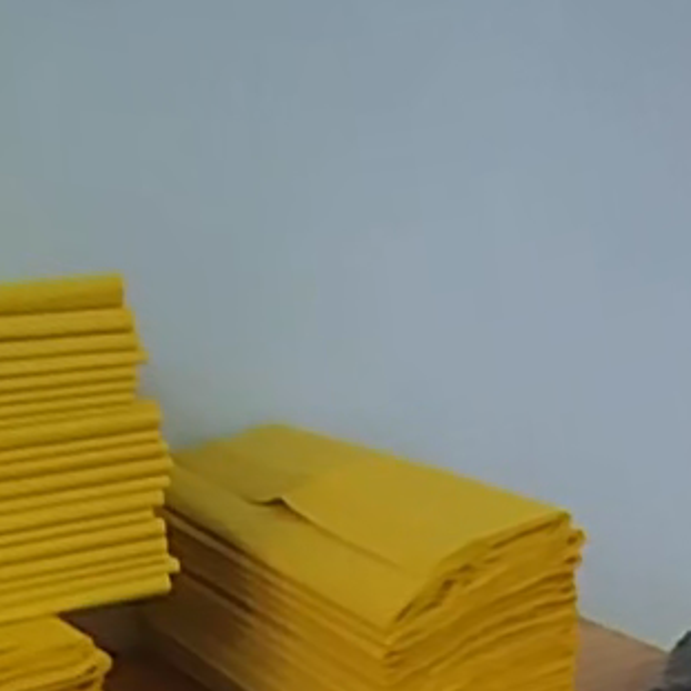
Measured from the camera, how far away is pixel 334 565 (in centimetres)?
60.4

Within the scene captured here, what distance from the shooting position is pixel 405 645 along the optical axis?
1.834ft

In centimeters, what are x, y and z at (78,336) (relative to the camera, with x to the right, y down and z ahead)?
(-11.5, -0.3, 54.8)

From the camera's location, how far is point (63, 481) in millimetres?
540

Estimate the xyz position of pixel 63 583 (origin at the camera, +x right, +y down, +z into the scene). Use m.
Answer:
(-0.122, 0.103, 0.537)

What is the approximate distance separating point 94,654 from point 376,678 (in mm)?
140

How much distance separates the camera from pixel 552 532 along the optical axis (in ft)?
1.948

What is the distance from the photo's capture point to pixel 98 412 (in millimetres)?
550

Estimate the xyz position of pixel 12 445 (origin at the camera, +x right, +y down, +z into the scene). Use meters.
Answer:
(-0.140, 0.043, 0.531)

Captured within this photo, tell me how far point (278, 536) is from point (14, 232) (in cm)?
22.2

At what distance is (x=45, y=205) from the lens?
67.6 centimetres

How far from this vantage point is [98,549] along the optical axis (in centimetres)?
54.5

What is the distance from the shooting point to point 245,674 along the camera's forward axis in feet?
2.258

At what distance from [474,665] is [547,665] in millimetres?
47

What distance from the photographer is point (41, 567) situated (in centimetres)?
53.3
